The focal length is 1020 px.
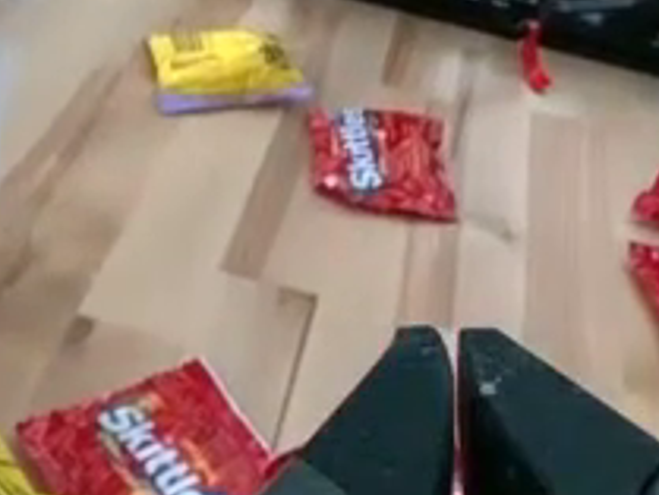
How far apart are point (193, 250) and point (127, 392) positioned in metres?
0.087

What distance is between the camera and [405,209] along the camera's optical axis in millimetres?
477

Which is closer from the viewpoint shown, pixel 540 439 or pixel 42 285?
pixel 540 439

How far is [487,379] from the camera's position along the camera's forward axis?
0.091 metres

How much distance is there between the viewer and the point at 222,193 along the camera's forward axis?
466mm

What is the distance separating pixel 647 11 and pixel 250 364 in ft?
1.244

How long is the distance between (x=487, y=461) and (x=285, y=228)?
37.2 cm

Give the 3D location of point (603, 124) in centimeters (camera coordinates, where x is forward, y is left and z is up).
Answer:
(58.1, -15.8, 7.1)

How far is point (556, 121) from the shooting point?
22.58 inches

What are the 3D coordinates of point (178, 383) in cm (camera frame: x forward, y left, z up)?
(37.2, 5.4, -4.8)

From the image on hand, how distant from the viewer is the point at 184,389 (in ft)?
1.214

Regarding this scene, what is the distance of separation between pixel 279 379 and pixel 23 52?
0.813ft

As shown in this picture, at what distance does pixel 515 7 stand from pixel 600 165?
0.468 ft

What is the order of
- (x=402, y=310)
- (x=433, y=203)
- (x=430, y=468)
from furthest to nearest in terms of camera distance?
(x=433, y=203), (x=402, y=310), (x=430, y=468)

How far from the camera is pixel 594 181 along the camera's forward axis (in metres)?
0.534

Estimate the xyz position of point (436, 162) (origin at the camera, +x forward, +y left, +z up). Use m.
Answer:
(0.511, -0.054, 0.043)

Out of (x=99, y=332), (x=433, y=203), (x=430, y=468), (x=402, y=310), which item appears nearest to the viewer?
(x=430, y=468)

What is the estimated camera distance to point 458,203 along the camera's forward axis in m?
0.496

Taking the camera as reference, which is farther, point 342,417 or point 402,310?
point 402,310

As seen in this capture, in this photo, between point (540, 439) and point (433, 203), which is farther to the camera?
point (433, 203)

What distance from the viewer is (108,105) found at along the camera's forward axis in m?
0.503

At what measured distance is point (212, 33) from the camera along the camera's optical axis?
55.3 cm

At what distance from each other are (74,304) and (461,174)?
210 mm
